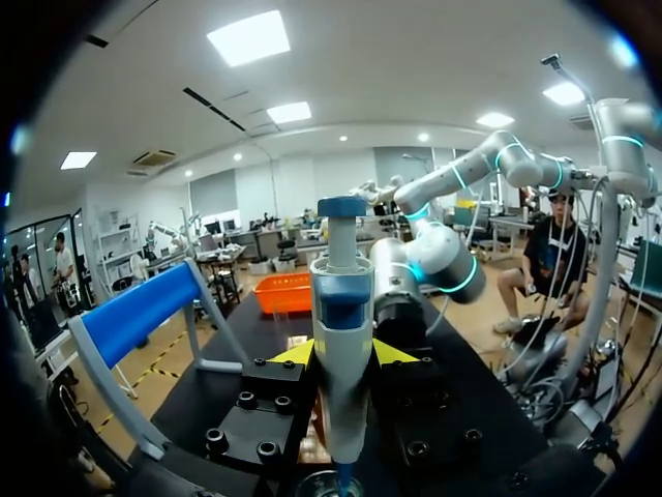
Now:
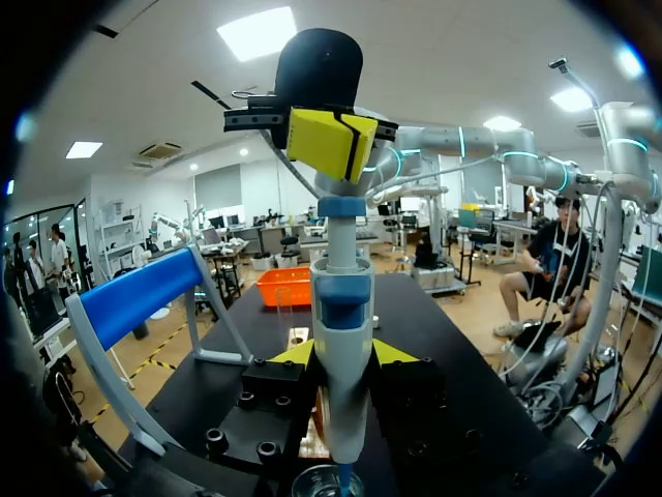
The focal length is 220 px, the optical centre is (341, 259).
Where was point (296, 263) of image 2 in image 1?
[293, 266]
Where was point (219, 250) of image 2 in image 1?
[217, 256]
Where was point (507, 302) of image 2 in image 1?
[505, 299]
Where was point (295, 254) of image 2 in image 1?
[292, 257]
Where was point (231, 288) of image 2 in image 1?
[229, 294]
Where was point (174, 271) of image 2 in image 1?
[172, 286]
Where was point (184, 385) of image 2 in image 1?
[187, 395]
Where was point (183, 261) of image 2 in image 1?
[181, 275]
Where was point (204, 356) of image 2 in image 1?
[205, 366]
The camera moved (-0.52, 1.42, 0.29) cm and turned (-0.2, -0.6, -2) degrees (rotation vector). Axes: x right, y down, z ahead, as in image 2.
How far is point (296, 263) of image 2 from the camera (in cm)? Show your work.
Same point in image 1: (293, 266)
Lens distortion: small
Without the rotation = (293, 266) rotated by (0.2, 0.6, 2) degrees = (295, 264)
Shift in x = 295 - 296 = -1 px, too small to triangulate
Depth: about 389.6 cm
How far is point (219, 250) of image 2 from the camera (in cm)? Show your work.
Same point in image 1: (217, 256)
Lens distortion: too large to triangulate
Depth: about 193.9 cm
